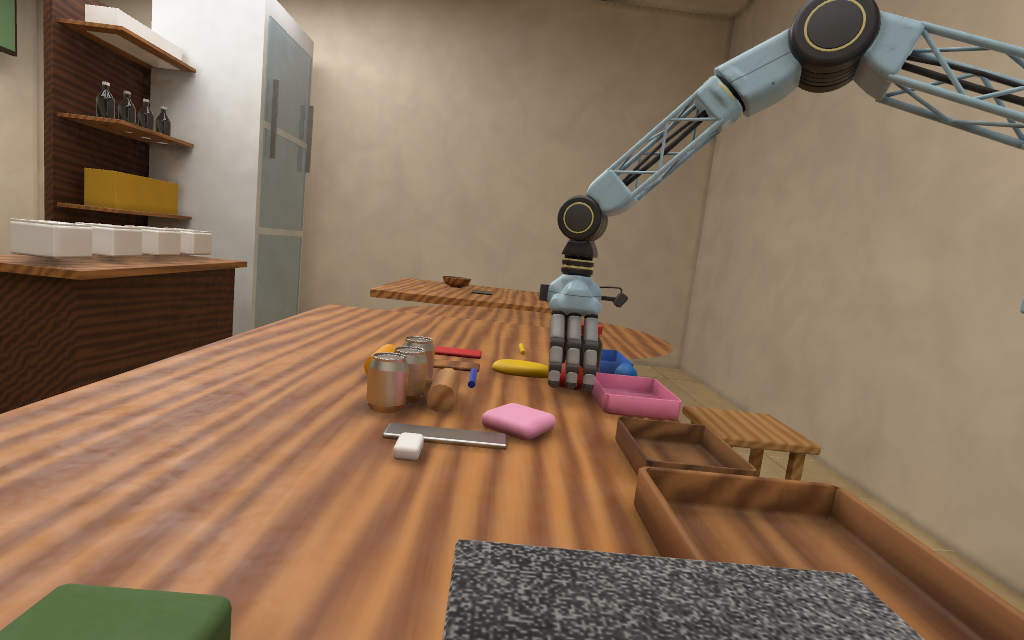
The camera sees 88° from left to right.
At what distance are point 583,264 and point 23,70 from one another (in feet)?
19.942

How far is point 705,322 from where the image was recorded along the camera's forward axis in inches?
188.87

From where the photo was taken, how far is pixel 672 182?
5.045m

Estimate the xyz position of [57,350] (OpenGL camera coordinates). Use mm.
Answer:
(-1789, -120, -2092)

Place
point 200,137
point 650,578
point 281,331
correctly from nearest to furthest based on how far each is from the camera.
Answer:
point 650,578
point 281,331
point 200,137

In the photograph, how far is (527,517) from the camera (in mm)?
514

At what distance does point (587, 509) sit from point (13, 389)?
8.476 feet

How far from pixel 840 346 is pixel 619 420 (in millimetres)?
2749

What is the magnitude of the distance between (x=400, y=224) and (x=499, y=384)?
427.9 cm

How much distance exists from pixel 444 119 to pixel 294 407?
15.143 ft

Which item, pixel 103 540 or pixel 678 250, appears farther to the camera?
pixel 678 250

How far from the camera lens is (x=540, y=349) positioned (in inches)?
55.57

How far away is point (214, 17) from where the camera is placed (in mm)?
3607

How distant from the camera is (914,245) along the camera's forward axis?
2.488 m

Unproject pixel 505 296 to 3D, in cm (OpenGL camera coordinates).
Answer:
(-3.8, 13.6, -308.0)

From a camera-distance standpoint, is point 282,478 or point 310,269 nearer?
point 282,478

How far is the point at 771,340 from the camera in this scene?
365.1cm

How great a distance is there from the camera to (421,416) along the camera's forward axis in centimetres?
77.3

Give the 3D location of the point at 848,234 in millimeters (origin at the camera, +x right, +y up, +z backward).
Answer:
(1877, 477, -2965)

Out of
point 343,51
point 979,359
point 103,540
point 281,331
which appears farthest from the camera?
point 343,51

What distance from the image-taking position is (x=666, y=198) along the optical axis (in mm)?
5064

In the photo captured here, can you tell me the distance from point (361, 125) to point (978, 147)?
173.60 inches

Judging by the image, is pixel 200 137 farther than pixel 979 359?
Yes
